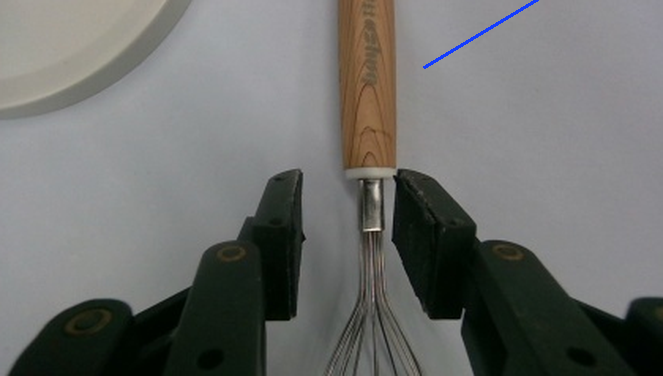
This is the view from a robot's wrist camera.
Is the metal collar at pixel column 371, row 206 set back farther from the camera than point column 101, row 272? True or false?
False.
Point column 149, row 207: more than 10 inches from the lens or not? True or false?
False.
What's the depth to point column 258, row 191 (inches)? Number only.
5.9
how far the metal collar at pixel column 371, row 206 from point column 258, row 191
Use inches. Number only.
2.2
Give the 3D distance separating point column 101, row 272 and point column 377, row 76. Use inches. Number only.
5.8
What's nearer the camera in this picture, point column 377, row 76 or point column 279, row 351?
point column 377, row 76
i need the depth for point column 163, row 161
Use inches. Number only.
5.9
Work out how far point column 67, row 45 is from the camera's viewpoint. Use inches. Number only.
5.4
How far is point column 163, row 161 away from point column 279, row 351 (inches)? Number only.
3.9
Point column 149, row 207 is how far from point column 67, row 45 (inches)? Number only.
2.9
